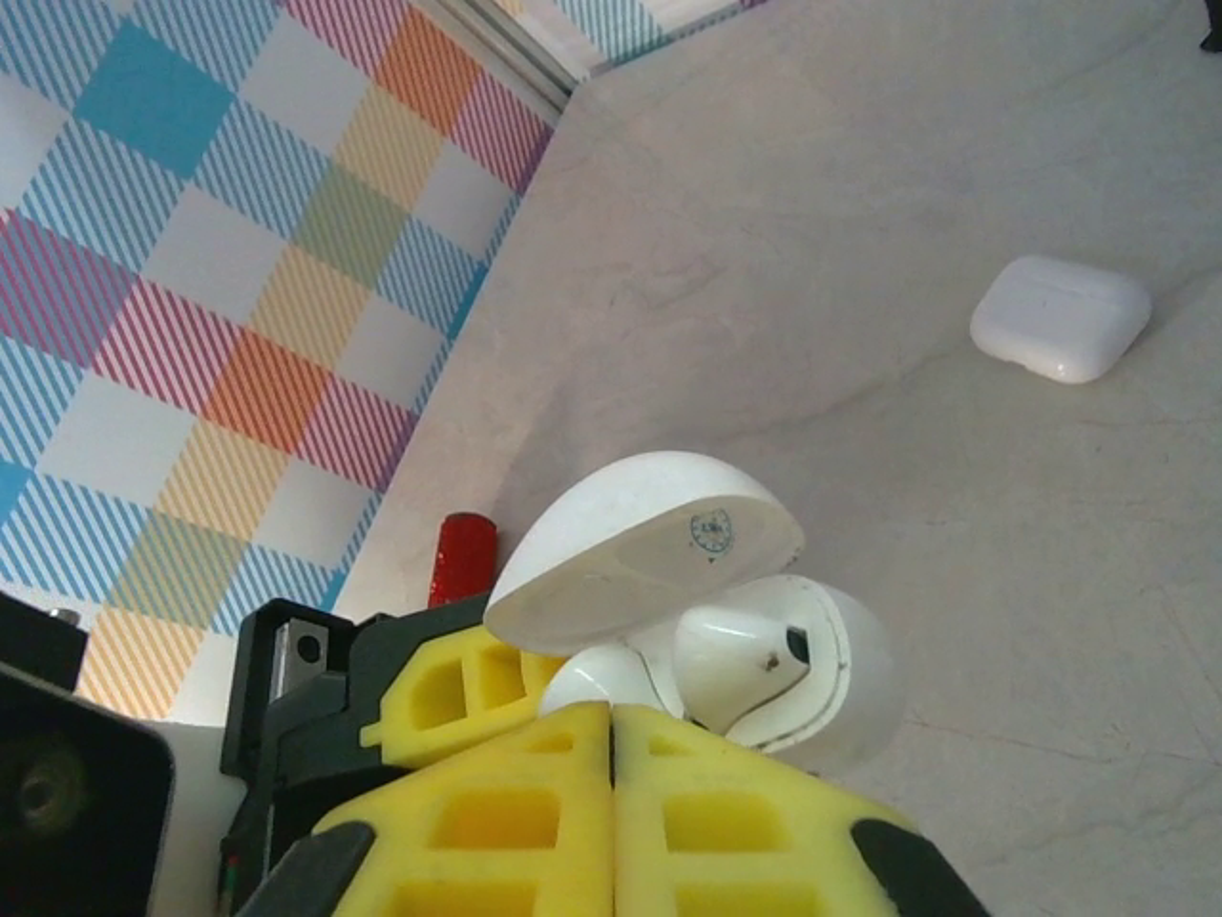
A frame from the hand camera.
Which side should I shove the closed white case at (x=1060, y=316) from, left or right, so it slides out of the frame across the more distant side edge? -> right
Where would you grab the closed white case at (x=1060, y=316), its right or left side, to pull it in toward the middle of the image? -> left
